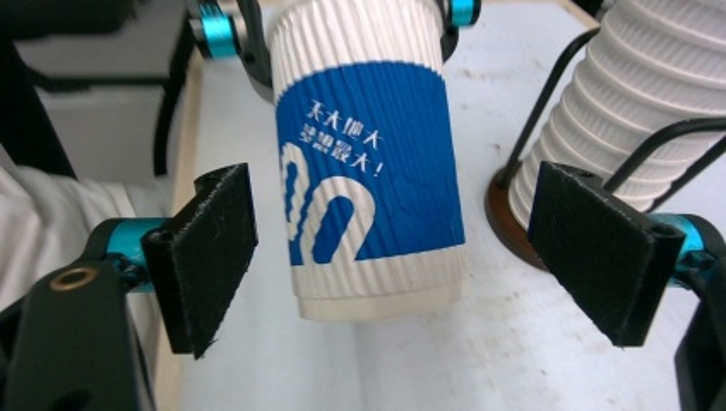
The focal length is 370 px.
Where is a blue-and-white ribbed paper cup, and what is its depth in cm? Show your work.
Location: (372, 190)
Endpoints: (281, 165), (451, 148)
Span in the image = sqrt((451 - 281)^2 + (165 - 148)^2) = 171 px
Real span ≈ 5.1 cm
Distance = focal length * real span / span in the image = 370 * 5.1 / 171 = 11.0 cm
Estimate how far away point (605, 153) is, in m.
0.196
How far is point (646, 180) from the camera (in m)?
0.199
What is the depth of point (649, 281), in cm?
7.0
